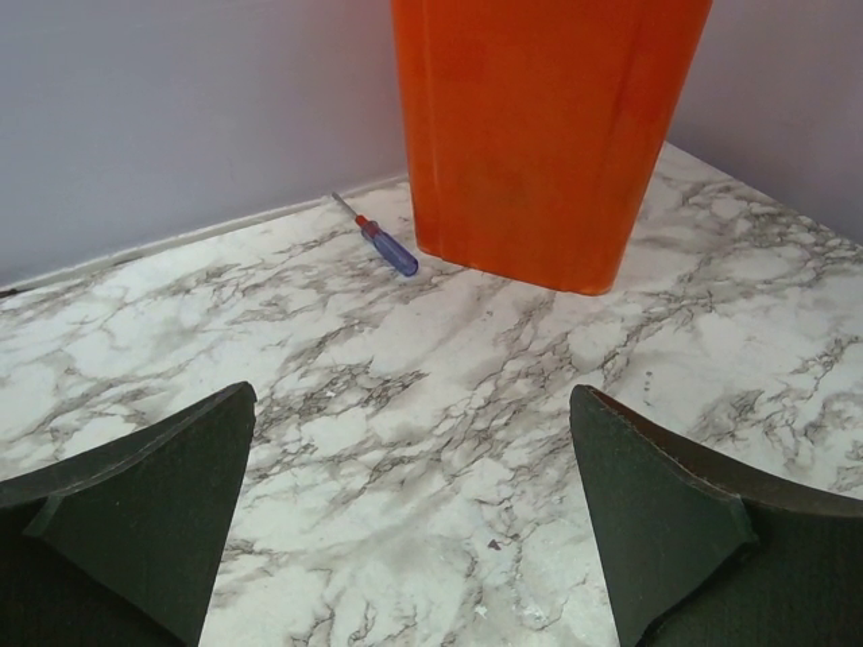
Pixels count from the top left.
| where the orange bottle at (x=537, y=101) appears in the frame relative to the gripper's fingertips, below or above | above |
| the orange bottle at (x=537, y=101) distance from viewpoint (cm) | 44.2 |
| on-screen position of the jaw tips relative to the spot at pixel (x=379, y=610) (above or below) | above |
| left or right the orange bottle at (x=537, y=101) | right |
